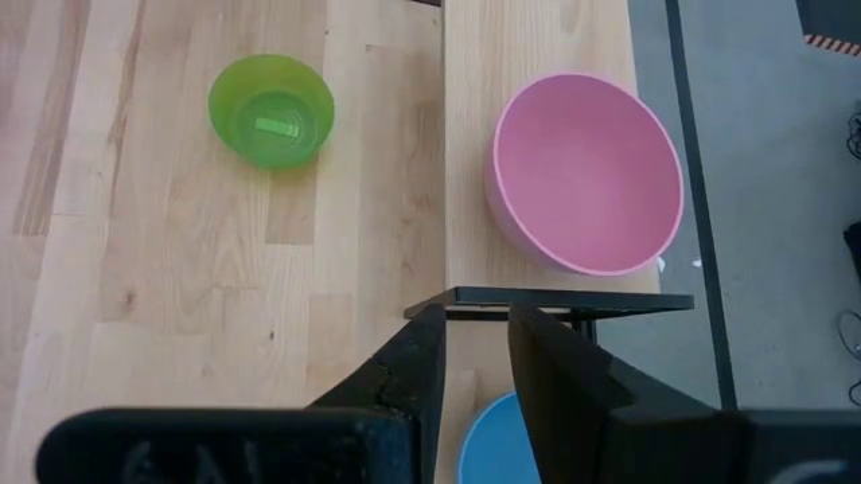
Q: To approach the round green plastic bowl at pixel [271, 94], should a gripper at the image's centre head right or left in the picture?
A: left
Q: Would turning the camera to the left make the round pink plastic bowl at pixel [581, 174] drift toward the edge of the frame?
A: yes
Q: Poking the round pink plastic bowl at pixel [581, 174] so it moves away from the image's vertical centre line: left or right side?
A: left
